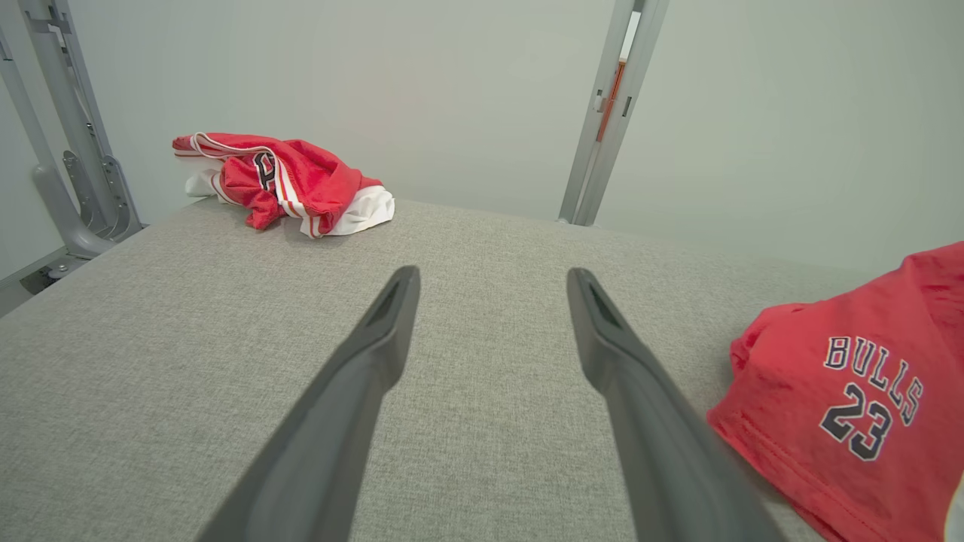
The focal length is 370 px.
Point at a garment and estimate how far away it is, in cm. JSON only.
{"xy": [279, 178], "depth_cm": 34.1}
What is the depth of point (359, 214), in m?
0.382
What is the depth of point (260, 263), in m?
0.310
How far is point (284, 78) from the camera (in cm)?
67.1
